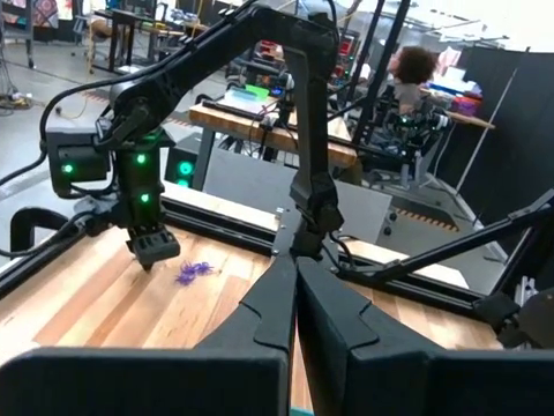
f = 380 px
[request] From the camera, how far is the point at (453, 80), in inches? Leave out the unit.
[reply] 162
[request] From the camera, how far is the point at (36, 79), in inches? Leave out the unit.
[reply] 179
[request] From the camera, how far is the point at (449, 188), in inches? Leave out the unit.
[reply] 166
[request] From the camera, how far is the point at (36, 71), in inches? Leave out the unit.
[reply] 190
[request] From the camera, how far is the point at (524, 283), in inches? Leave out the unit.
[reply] 25
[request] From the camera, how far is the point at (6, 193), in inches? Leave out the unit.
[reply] 88
